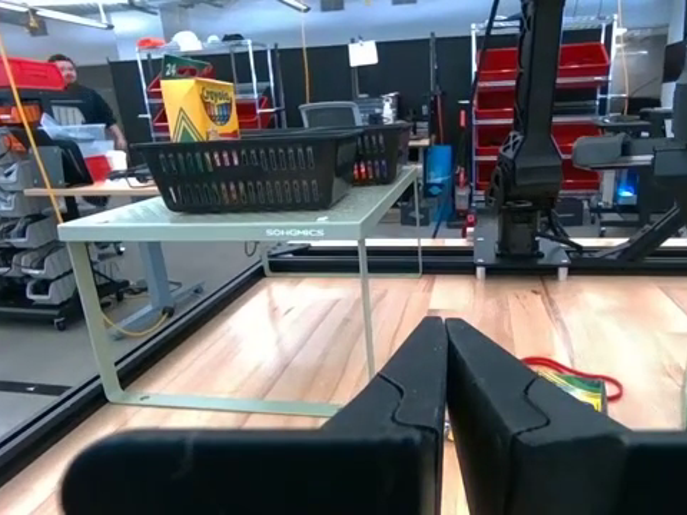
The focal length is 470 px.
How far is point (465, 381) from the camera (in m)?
0.081
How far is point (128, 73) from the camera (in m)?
4.087
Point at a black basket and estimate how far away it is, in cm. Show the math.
Location: (276, 170)
Opposite edges: (246, 136), (248, 210)
Size in the image = √((248 − 246)² + (210 − 136)²) = 74 px
True size ≈ 5.5 cm
Depth = focal length × true size ÷ size in the image = 470 × 5.5 ÷ 74 = 34.9 cm
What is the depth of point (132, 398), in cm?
38.5
